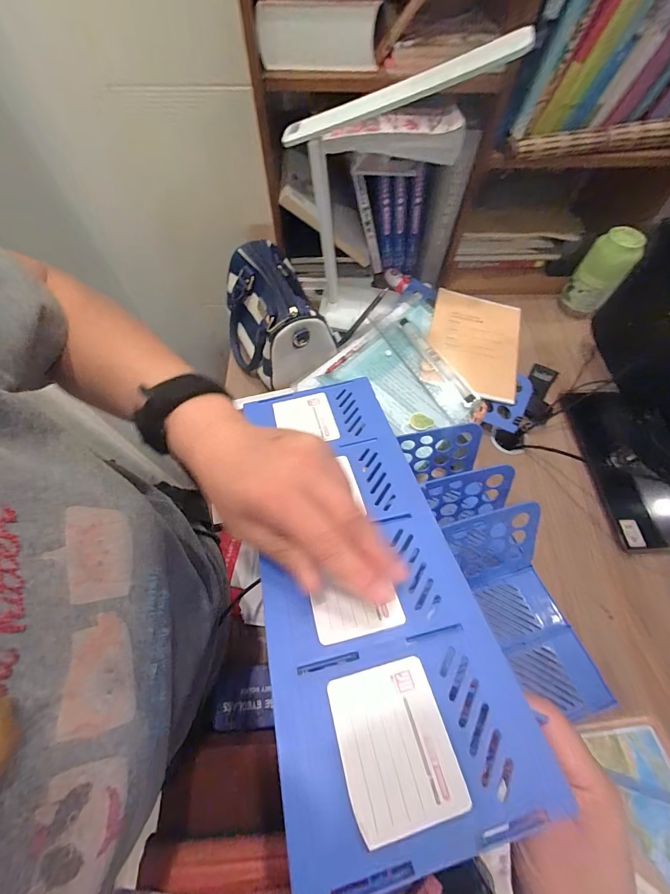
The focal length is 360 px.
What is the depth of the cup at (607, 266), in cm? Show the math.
Edge pixels: (635, 228), (566, 313)
Physical span ≈ 21.4 cm
Span in pixels = √((635 − 566)² + (313 − 228)²) = 109 px
Depth = focal length × physical span ÷ span in pixels = 360 × 21.4 ÷ 109 = 70.7 cm
